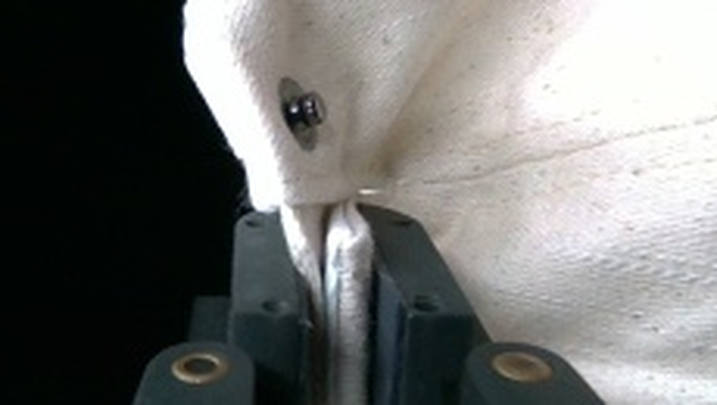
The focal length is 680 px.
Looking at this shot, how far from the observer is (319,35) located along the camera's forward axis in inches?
4.88

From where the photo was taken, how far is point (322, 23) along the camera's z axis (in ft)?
0.404

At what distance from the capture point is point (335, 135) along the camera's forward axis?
0.430ft

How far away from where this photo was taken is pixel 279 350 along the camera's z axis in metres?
0.082

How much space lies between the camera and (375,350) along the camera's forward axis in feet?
0.307

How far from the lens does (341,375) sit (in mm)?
96

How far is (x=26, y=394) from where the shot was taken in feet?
3.560

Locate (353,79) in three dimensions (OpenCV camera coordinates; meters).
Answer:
(-0.001, -0.024, 0.135)

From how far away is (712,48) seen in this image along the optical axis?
0.589 ft

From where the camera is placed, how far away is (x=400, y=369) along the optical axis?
84 millimetres
